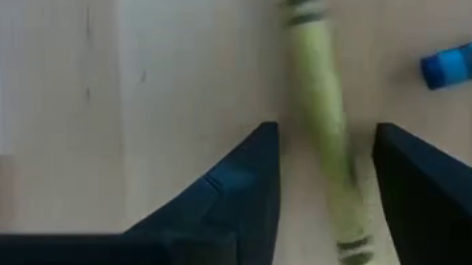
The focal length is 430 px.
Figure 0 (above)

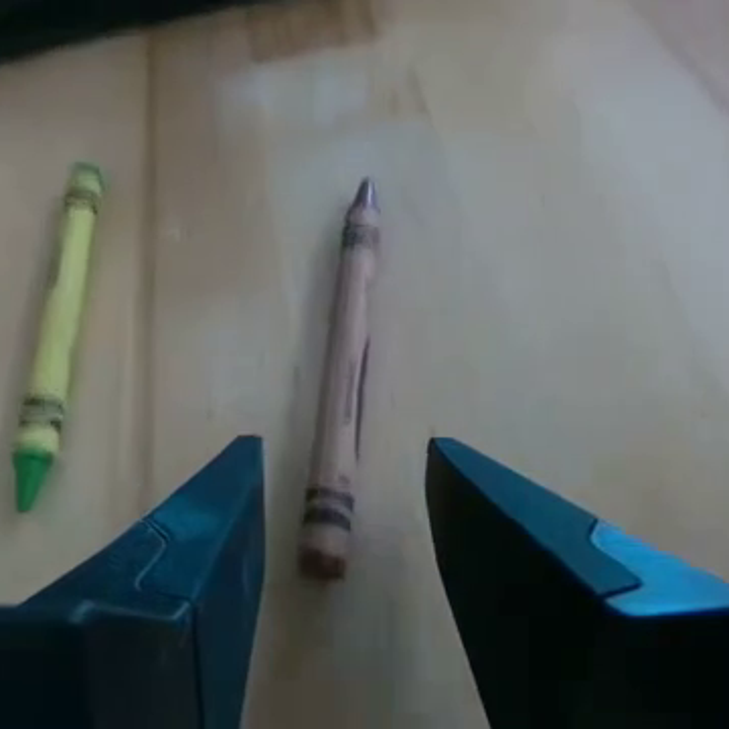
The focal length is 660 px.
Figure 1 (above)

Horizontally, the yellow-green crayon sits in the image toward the left.
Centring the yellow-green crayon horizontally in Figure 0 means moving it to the left.
